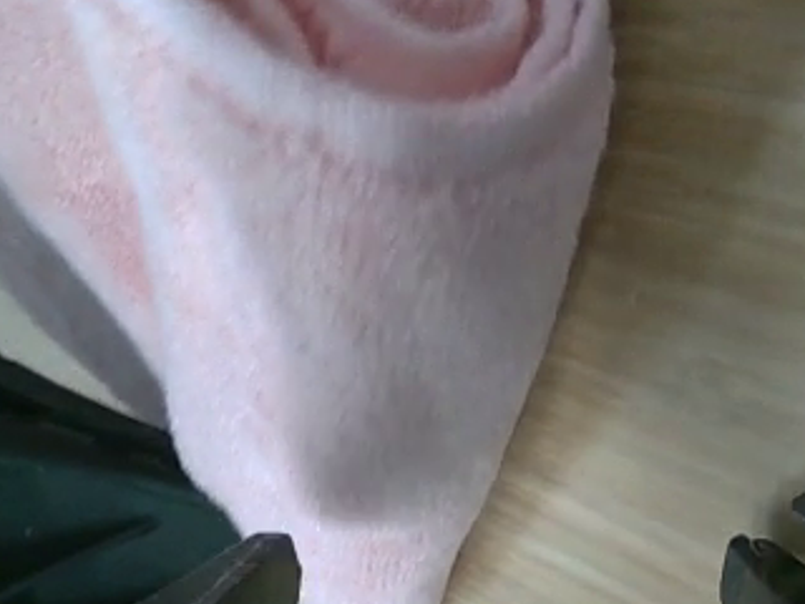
Determine if the loose roll near (371, 164) is positioned left of the end effector.
Answer:
yes
what's the forward distance to the loose roll near (371, 164) from the fingertips along the gripper's pointing direction
Measure in cm.
Answer:
0.7 centimeters
